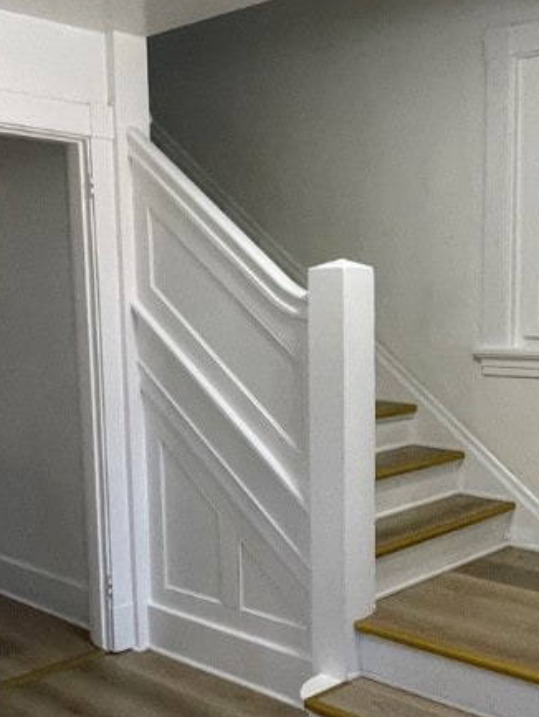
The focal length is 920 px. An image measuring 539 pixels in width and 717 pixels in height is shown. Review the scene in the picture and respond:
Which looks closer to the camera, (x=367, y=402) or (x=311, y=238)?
(x=367, y=402)

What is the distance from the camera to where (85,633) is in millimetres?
3854

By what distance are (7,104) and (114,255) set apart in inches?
25.0

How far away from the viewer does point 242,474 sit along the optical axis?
10.6ft

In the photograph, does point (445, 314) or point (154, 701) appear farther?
point (445, 314)

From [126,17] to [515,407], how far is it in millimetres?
2024

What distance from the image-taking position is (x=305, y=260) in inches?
171

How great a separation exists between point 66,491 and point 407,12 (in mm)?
2423

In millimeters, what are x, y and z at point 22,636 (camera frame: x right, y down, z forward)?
(-1034, 1169, 3850)

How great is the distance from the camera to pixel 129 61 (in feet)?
11.6

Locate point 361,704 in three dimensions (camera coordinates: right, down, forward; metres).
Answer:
(0.27, 1.04, 2.68)

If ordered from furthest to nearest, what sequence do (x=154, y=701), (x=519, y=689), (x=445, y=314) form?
(x=445, y=314)
(x=154, y=701)
(x=519, y=689)

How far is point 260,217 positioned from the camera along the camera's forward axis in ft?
14.8

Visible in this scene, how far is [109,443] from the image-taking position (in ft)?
11.7

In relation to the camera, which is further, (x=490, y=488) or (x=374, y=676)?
(x=490, y=488)

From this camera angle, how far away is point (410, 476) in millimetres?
3518

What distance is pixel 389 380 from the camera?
4.00 meters

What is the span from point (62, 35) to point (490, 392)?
207 centimetres

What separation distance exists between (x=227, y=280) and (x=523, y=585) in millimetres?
1487

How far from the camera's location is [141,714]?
3093mm

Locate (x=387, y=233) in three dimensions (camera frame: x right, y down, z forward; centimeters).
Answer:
(51, -53, 397)

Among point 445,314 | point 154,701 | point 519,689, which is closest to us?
point 519,689

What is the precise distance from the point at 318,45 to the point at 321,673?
267 cm
